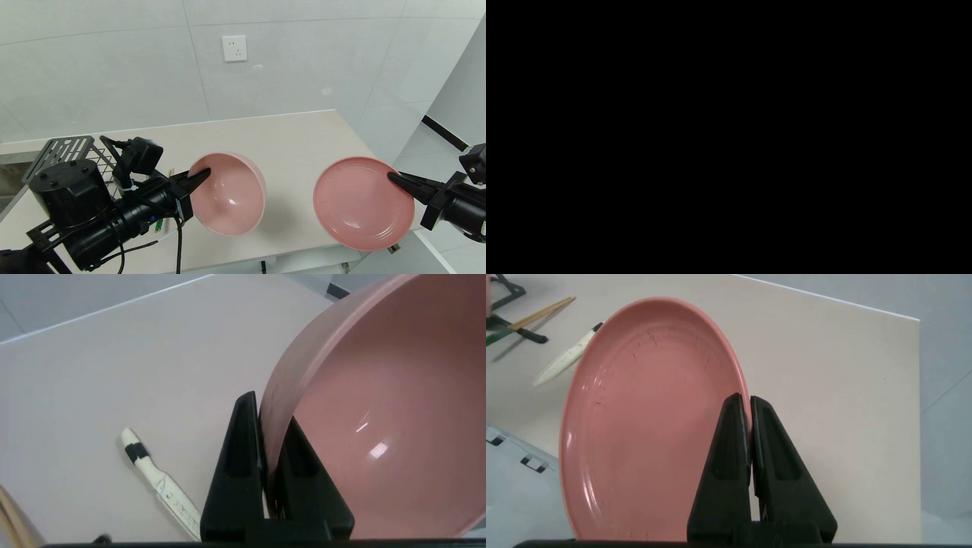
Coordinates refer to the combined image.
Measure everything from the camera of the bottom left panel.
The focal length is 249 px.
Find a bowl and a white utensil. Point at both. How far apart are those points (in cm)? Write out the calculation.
Bowl: pixel (395, 403), depth ≈ 14.7 cm
White utensil: pixel (155, 478), depth ≈ 31.0 cm
Difference across the image ≈ 21.7 cm
Depth difference = 31.0 - 14.7 = 16.3 cm
Straight-line distance = √(difference across the image² + depth difference²) = √(21.7² + 16.3²) = 27.1 cm
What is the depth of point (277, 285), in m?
0.677
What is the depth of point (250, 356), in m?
0.506
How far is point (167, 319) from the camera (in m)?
0.547
